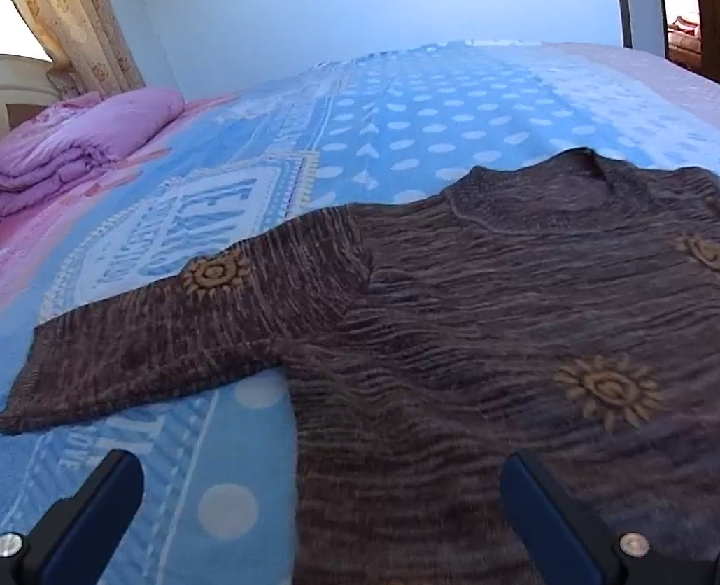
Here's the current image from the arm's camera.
How far into the scene is pixel x=113, y=414, counting from the camera? No need to be exact. Answer: Approx. 23 centimeters
Find the folded pink quilt. Give the pixel, then the depth in cm. Answer: x=79, y=148, 77 centimeters
Where in the image do you see a blue dotted blanket, and how far from the camera (in cm)? Answer: x=191, y=520, 17 centimeters
Give the pixel coordinates of the brown knitted sweater. Answer: x=541, y=344
